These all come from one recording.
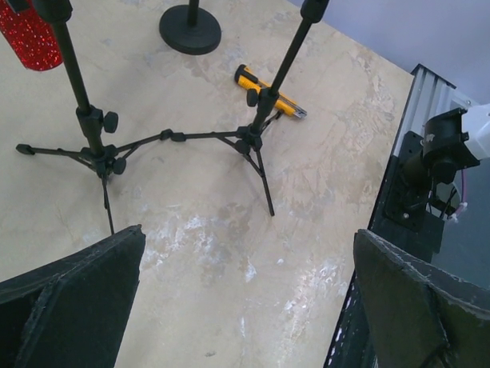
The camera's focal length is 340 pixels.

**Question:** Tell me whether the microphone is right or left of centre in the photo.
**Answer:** left

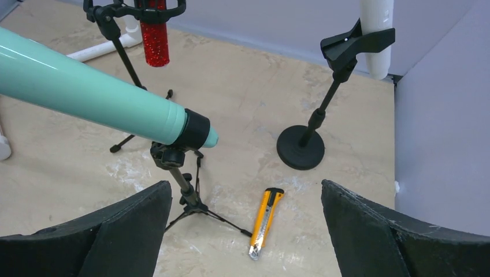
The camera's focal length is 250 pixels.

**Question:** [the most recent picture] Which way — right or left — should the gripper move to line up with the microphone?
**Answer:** right

